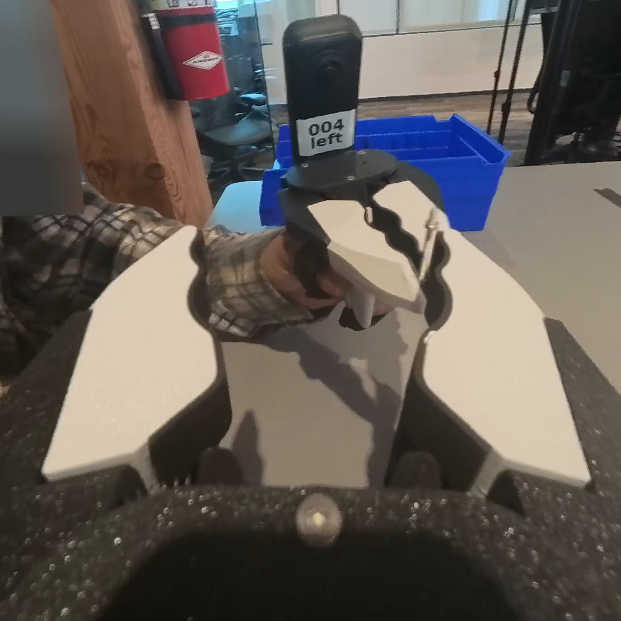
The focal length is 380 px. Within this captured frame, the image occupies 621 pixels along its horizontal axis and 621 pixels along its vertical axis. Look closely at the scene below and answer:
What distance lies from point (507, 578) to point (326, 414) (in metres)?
0.249

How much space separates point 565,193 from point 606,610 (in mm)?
636

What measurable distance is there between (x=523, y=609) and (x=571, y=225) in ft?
1.772

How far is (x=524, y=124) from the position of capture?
10.856ft

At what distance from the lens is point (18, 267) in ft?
1.175

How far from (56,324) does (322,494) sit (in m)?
0.425

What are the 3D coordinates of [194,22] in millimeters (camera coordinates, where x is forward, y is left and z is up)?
(560, 188, 467)

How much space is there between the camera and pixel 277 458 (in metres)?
0.273

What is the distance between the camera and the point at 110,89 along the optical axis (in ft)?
1.936

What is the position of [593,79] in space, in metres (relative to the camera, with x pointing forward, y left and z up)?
(1.728, -1.428, 1.167)

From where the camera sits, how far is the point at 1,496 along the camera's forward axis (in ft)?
0.197

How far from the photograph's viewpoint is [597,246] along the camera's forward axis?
1.397ft

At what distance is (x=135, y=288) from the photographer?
96 millimetres

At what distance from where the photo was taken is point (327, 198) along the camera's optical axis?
0.720 ft

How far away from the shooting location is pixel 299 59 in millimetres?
191

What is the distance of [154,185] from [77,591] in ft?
2.448

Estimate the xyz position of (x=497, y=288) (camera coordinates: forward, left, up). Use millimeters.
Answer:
(96, -48, 6)

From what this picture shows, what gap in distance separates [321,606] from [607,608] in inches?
1.25
